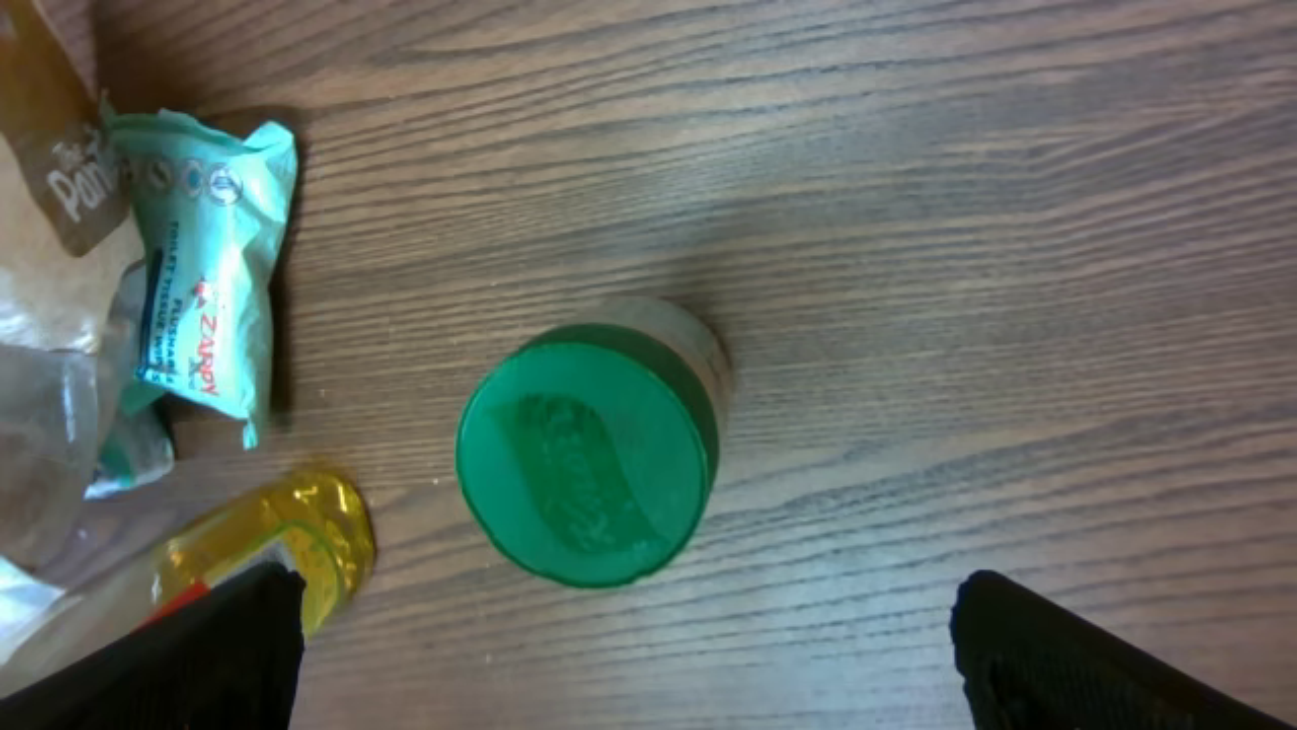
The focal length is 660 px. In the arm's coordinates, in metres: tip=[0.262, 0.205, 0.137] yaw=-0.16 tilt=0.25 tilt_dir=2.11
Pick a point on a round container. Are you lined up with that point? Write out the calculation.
Round container: pixel (592, 424)
Where the gripper would land: (687, 448)
Gap right in the picture ≈ -0.023 m
Gap up in the picture ≈ 0.004 m
Picture right, in the arm's axes = (cos(yaw), sin(yaw)) = (cos(-0.16), sin(-0.16)) = (0.987, -0.159)
Picture up, in the arm's axes = (-sin(yaw), cos(yaw)) = (0.159, 0.987)
Move = gap right × picture right + gap up × picture up = -0.023 × (0.987, -0.159) + 0.004 × (0.159, 0.987) = (-0.022, 0.008) m
Target = tip + move = (0.262, 0.205) + (-0.022, 0.008) = (0.240, 0.213) m
Length of the move = √((-0.022)² + 0.008²) = 0.023 m
Lined up (within 0.02 m)? 0.023 ≥ 0.02, so no
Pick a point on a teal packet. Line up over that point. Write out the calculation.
Teal packet: pixel (213, 179)
Where the gripper would land: (687, 448)
Gap right in the picture ≈ -0.175 m
Gap up in the picture ≈ 0.064 m
Picture right, in the arm's axes = (cos(yaw), sin(yaw)) = (cos(-0.16), sin(-0.16)) = (0.987, -0.159)
Picture up, in the arm's axes = (-sin(yaw), cos(yaw)) = (0.159, 0.987)
Move = gap right × picture right + gap up × picture up = -0.175 × (0.987, -0.159) + 0.064 × (0.159, 0.987) = (-0.163, 0.091) m
Target = tip + move = (0.262, 0.205) + (-0.163, 0.091) = (0.099, 0.296) m
Length of the move = √((-0.163)² + 0.091²) = 0.187 m
Lined up before the move (within 0.02 m)? 0.187 ≥ 0.02, so no
